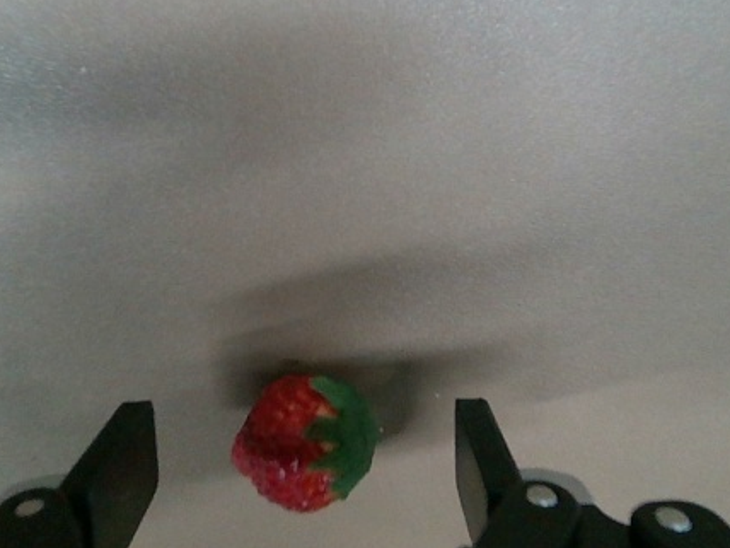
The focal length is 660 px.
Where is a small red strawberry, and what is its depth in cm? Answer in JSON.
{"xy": [307, 436], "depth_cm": 15.5}
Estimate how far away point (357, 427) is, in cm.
16.0
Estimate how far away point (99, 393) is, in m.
0.178
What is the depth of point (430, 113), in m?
0.156
